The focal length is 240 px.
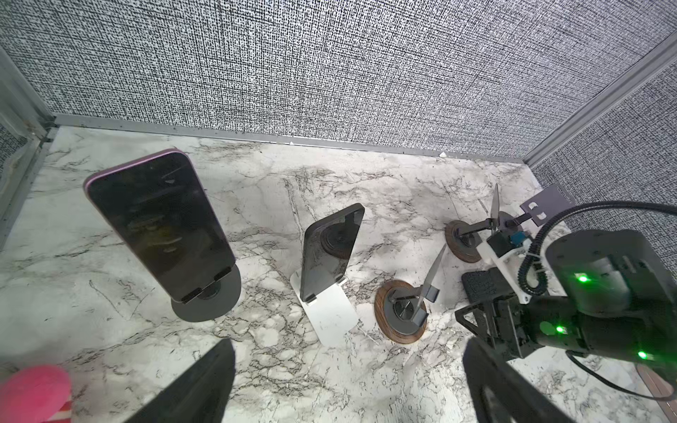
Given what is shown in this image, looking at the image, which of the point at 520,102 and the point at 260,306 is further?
the point at 520,102

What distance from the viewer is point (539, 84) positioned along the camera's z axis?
1.886 feet

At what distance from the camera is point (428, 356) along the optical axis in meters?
0.373

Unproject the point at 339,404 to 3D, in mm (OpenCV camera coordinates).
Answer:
(-13, 227, 307)

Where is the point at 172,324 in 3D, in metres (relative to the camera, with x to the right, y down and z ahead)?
(-0.220, 0.125, 0.293)

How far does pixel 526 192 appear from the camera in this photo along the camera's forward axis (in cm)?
69.0

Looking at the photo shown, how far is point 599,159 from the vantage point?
25.81 inches

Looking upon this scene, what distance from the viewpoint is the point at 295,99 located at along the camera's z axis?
47.3 cm

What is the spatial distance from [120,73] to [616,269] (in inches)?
26.26

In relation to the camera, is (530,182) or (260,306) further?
(530,182)

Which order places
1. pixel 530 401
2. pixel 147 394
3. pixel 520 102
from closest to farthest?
1. pixel 530 401
2. pixel 147 394
3. pixel 520 102

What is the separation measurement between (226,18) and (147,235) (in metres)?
0.323

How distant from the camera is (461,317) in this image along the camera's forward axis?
0.372 meters

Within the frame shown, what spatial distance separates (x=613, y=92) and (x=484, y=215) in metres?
0.471

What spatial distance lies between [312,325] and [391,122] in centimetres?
45.5

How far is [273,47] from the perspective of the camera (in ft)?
1.291

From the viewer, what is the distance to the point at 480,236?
21.25 inches
